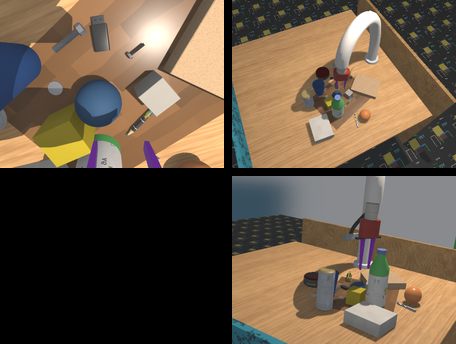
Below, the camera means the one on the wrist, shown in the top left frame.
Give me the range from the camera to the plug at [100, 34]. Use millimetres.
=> 167 mm
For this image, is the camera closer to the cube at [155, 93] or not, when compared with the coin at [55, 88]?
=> yes
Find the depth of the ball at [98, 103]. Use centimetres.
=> 15 cm
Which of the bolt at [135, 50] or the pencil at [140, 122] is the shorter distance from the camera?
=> the bolt
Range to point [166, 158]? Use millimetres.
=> 242 mm
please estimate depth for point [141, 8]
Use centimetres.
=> 17 cm
